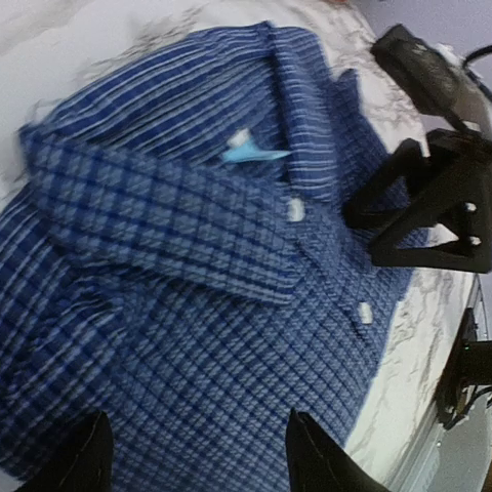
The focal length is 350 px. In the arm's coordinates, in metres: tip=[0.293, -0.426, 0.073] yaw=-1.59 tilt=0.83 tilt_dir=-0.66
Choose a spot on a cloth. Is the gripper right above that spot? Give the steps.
Cloth: pixel (152, 287)
Spot straight below the gripper: (145, 407)
Error right in the picture ~ 0.001 m
Error up in the picture ~ 0.047 m
Picture right, in the arm's axes = (cos(yaw), sin(yaw)) = (cos(-1.59), sin(-1.59)) = (-0.019, -1.000)
Picture up, in the arm's axes = (-sin(yaw), cos(yaw)) = (1.000, -0.019)
Move = error right * picture right + error up * picture up = 0.001 * (-0.019, -1.000) + 0.047 * (1.000, -0.019) = (0.047, -0.002) m
Target = tip + move = (0.293, -0.426) + (0.047, -0.002) = (0.340, -0.428) m
Distance to move = sqrt(0.047**2 + (-0.002)**2) = 0.047 m
Lined up (within 0.02 m)? 0.047 >= 0.02, so no
